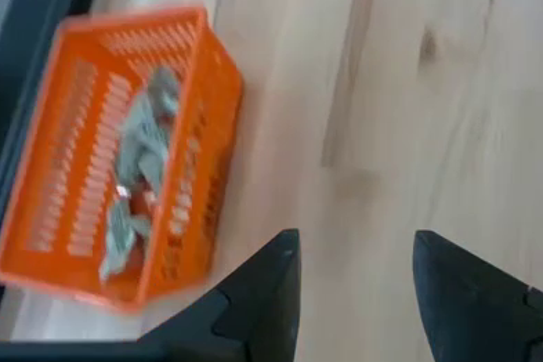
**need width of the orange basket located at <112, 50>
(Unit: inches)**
4.5 inches

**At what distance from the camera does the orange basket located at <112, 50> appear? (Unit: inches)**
10.8 inches

